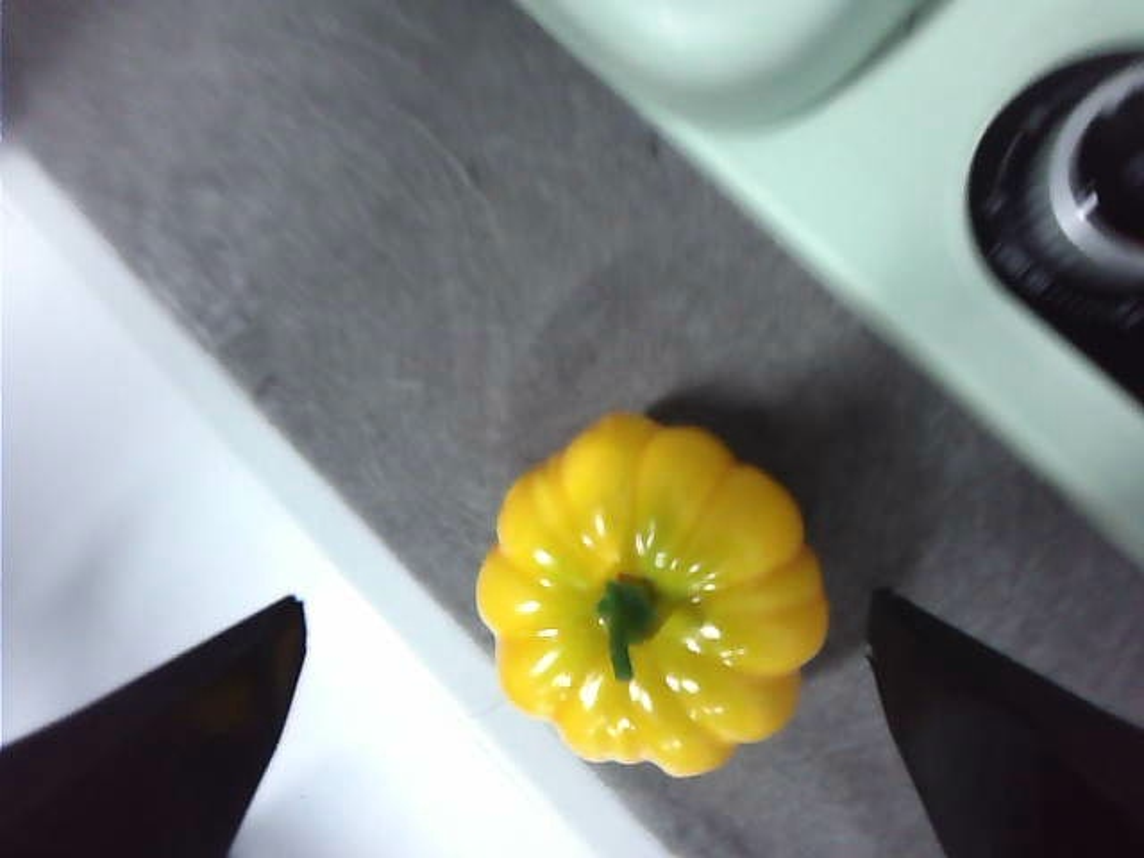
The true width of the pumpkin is 3.0 inches.
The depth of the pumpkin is 7.0 inches.
